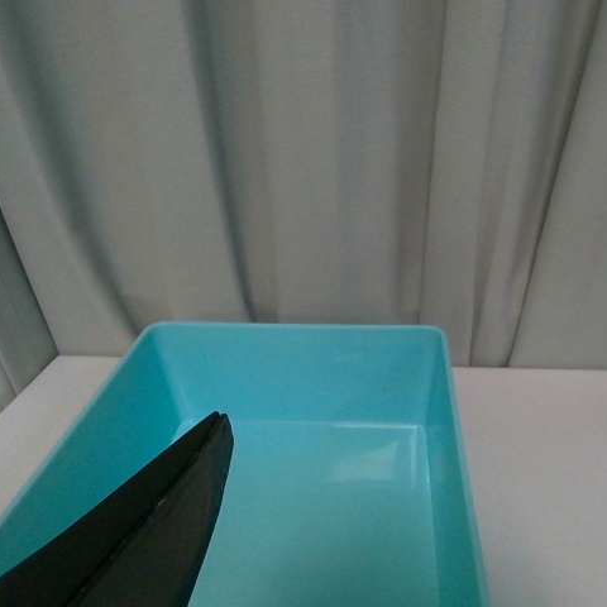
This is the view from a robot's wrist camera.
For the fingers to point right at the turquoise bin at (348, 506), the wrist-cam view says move down.
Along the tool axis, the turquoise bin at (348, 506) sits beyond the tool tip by 178 mm.
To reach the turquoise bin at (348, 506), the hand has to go left.
